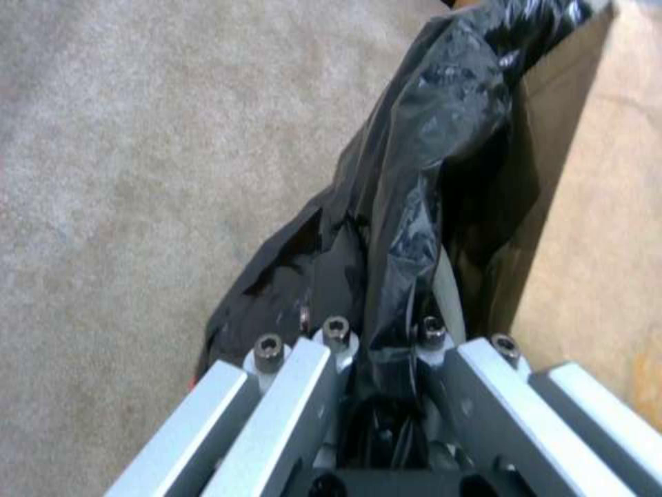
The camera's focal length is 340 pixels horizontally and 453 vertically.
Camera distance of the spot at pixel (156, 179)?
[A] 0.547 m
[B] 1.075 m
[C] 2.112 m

[A]

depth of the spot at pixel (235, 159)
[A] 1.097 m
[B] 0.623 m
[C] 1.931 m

[B]

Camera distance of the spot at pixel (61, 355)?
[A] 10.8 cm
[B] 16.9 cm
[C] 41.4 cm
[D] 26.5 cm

[C]

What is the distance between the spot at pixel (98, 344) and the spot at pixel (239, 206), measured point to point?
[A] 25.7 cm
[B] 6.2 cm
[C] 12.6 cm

[A]

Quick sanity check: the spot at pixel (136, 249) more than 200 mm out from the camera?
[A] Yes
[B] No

[A]

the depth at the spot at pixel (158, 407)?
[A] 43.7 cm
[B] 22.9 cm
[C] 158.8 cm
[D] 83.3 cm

[A]

